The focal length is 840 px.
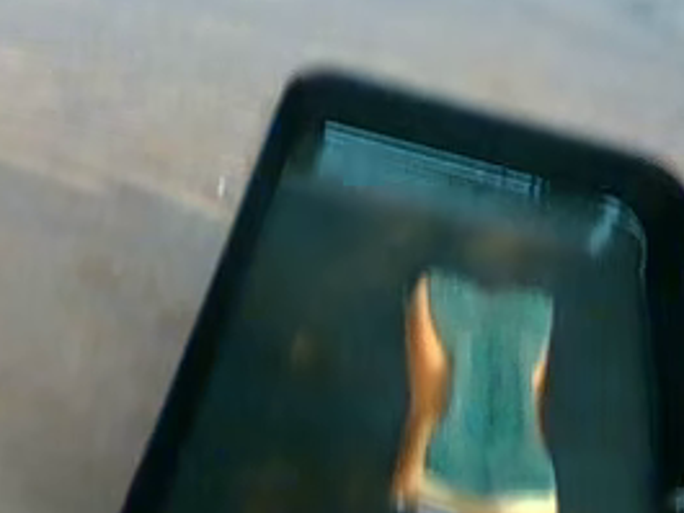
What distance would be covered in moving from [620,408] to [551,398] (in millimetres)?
29

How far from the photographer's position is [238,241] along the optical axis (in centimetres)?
34.3

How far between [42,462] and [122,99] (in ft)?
0.62

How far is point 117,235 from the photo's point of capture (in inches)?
13.80

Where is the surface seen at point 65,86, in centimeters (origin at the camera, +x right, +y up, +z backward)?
(-13.5, 8.3, -40.3)

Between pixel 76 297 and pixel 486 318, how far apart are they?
159 millimetres

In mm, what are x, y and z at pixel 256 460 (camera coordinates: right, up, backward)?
(-30, -72, -298)

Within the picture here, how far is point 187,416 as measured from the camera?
0.982 feet

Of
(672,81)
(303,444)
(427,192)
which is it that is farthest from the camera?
(672,81)

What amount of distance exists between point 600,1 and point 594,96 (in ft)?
0.34

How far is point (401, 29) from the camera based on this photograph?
0.48 metres

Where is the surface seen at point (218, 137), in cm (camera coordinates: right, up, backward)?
(-5.9, 5.7, -39.8)

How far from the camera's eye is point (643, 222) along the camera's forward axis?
1.298 ft

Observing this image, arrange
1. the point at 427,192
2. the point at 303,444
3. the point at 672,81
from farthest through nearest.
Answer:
the point at 672,81
the point at 427,192
the point at 303,444

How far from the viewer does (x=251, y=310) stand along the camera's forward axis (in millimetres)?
337

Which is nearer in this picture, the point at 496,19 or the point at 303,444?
the point at 303,444

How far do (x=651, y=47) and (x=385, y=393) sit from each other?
1.034 feet

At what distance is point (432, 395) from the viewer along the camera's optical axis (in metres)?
0.30

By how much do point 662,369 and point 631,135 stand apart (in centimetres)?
15.8

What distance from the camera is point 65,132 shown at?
1.254 ft

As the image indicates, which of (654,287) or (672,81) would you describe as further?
(672,81)

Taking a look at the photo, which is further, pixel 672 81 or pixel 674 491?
pixel 672 81

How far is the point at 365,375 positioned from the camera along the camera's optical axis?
0.33 metres
